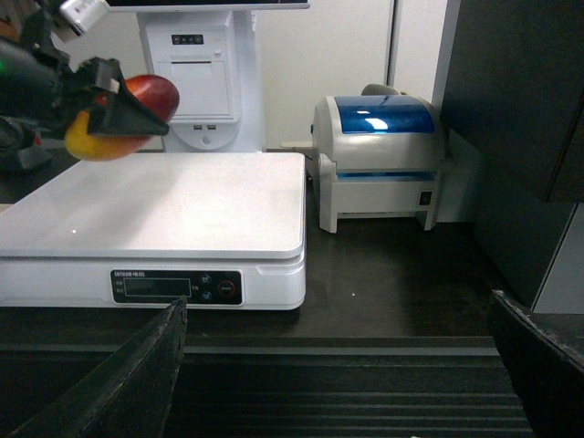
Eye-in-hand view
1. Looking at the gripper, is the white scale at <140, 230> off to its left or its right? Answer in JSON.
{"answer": "left"}
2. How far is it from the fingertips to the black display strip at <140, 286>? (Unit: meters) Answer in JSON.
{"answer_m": 0.316}
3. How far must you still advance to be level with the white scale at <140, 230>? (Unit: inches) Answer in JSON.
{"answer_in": 10.0}
